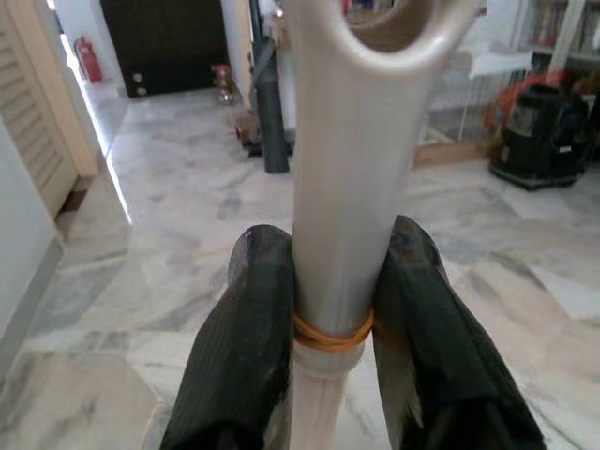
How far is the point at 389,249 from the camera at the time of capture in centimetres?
8.5

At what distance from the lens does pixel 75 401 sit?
3.120ft

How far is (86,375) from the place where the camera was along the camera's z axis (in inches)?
39.87

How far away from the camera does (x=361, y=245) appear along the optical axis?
7.4cm

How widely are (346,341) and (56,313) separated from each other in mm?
1408

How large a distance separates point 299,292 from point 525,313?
125.9cm

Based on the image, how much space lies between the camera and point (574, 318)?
3.642 ft

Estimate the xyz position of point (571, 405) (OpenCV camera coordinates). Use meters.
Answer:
(0.620, 0.426, 0.894)

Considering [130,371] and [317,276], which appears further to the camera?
[130,371]

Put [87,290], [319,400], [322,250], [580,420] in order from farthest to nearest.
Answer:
[87,290] → [580,420] → [319,400] → [322,250]

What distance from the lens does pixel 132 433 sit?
2.888ft

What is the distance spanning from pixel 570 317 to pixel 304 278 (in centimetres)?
131.7

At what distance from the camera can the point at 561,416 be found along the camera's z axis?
2.870 feet

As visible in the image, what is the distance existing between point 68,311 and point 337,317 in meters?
1.393

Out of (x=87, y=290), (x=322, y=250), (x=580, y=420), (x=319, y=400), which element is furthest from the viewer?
(x=87, y=290)

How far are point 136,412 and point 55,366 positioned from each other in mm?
309

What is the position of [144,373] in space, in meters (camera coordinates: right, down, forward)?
(-0.426, 0.400, 1.011)

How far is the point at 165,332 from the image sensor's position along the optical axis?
44.52 inches

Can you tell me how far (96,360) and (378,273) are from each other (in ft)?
3.923

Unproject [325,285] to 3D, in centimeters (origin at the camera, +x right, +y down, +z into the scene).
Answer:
(0.4, 1.3, 7.9)

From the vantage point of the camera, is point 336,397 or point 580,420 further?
point 580,420

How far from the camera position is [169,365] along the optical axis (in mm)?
1031

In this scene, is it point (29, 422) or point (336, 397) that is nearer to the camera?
point (336, 397)
